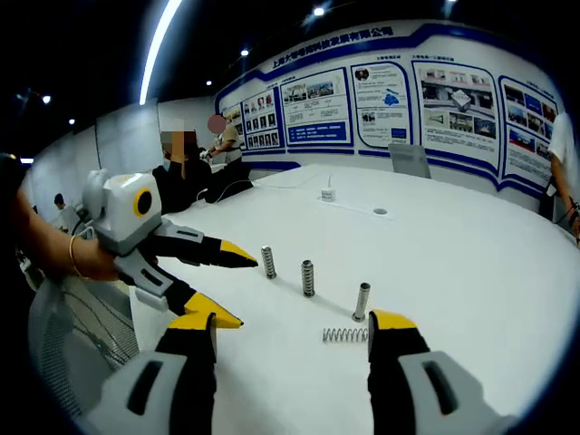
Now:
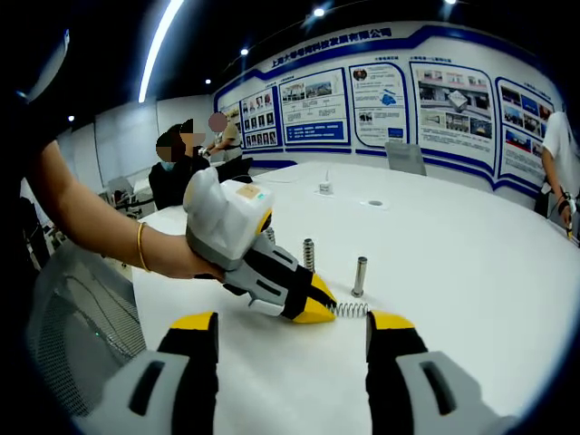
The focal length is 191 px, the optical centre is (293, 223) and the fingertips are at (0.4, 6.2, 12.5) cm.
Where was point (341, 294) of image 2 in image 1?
[341, 318]
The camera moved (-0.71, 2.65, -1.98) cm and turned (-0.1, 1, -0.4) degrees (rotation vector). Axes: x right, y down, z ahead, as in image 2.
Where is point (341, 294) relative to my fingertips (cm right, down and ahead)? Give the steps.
Same point in image 1: (341, 318)
Lens distortion: too large to triangulate
Depth ≈ 23.5 cm
Right of the camera ≈ 6.3 cm
Down from the camera ≈ 9.4 cm
Offset = (right, down, depth) - fingertips = (6.3, 9.4, 23.5) - (0.4, 6.2, 12.5) = (5.9, 3.2, 11.0) cm
Would the fingertips close on that exact spot? no
